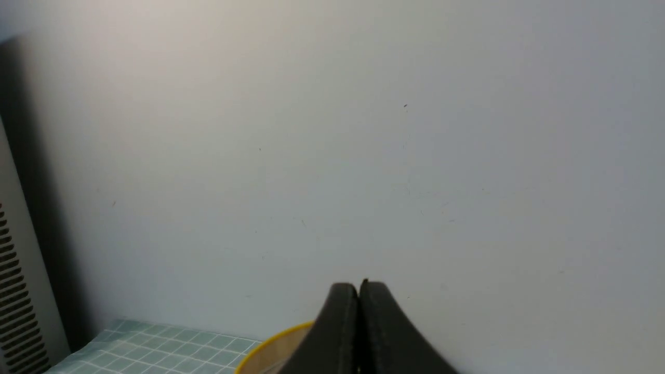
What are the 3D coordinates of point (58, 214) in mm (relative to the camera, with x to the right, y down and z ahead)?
(-628, 43, 1049)

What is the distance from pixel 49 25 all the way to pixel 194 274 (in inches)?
20.65

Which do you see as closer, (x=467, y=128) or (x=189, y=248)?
(x=467, y=128)

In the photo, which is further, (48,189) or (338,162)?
(48,189)

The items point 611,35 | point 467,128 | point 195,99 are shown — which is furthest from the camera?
point 195,99

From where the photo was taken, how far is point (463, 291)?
65.1 centimetres

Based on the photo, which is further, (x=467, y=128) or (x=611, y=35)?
(x=467, y=128)

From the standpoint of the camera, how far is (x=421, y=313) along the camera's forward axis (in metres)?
0.69

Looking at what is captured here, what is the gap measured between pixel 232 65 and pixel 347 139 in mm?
212

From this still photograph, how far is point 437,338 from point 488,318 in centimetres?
8.7

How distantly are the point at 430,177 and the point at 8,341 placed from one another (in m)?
0.83

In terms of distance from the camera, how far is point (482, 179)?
0.59 m

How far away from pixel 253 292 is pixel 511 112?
533 millimetres

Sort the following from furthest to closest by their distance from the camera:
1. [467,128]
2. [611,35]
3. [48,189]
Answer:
[48,189]
[467,128]
[611,35]

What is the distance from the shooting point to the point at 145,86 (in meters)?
0.80

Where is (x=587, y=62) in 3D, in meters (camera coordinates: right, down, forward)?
(0.260, -0.141, 0.503)

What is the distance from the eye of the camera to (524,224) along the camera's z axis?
22.99 inches

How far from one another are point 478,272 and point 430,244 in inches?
2.81

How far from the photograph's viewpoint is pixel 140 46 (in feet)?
2.54

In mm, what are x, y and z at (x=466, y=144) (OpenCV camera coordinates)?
(154, -64, 584)

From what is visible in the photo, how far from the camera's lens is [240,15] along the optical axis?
26.42 inches

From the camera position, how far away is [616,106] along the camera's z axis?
0.50 meters

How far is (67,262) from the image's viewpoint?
3.565 feet
